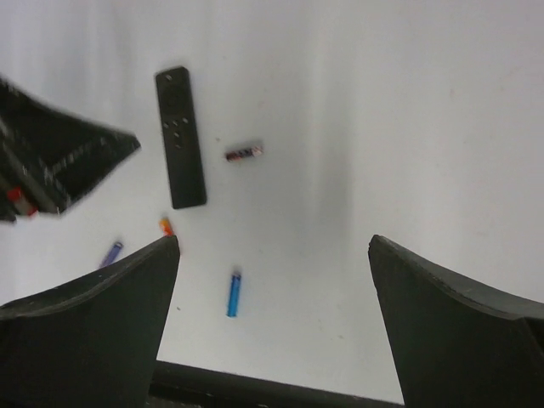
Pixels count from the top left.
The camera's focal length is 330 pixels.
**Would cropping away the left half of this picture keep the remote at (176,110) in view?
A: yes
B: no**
B

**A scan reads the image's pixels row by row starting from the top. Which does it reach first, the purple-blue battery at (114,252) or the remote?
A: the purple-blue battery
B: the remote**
B

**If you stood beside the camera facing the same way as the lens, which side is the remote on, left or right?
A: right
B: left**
B

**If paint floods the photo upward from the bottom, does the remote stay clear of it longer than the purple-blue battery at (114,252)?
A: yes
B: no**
A

